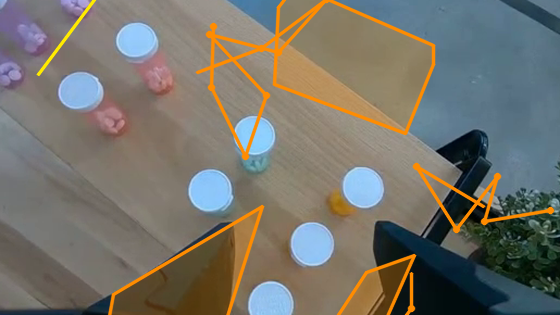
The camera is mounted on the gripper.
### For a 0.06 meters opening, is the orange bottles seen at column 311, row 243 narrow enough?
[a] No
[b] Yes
[b] Yes

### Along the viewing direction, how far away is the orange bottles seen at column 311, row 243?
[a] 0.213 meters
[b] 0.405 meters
[a] 0.213 meters

